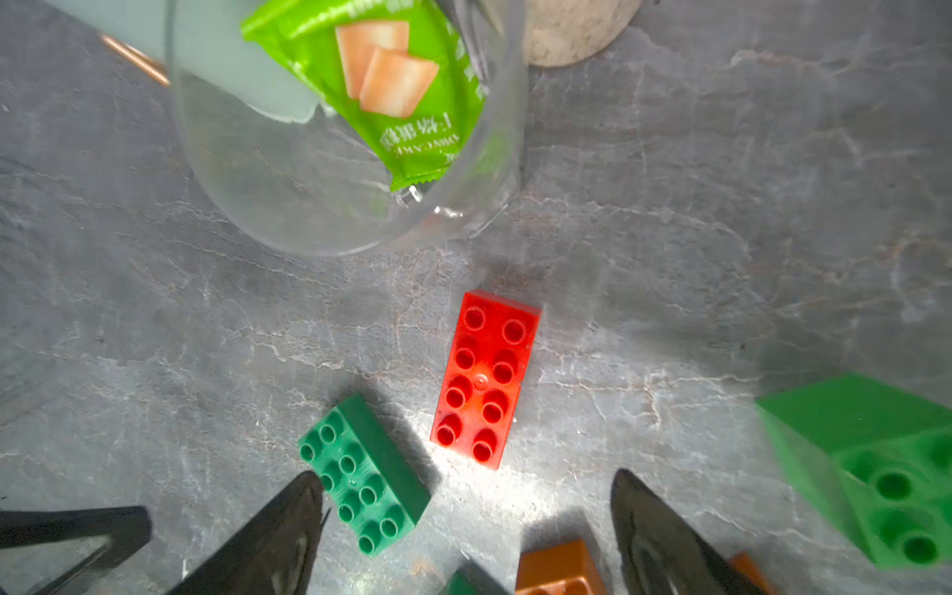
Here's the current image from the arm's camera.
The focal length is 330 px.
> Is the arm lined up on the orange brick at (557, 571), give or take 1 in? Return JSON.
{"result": false}
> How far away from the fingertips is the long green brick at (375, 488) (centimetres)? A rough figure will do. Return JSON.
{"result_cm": 8}
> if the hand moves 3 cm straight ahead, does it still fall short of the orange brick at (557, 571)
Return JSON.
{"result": false}
